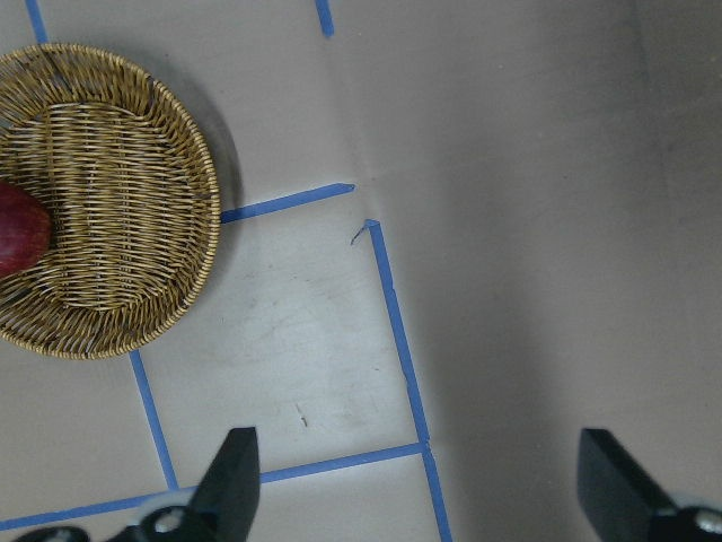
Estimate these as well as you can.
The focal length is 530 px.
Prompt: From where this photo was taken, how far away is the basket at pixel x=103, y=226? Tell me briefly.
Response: It's 0.441 metres away.

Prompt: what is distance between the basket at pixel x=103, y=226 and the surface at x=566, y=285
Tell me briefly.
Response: 0.388 metres

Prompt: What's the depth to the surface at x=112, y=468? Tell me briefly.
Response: Estimated at 0.483 metres.

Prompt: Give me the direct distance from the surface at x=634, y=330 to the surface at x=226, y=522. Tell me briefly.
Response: Around 0.410 metres, point to point.

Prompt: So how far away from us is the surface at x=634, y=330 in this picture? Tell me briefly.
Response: The depth is 0.435 metres.

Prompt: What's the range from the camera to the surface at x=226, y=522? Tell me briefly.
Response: About 0.109 metres.

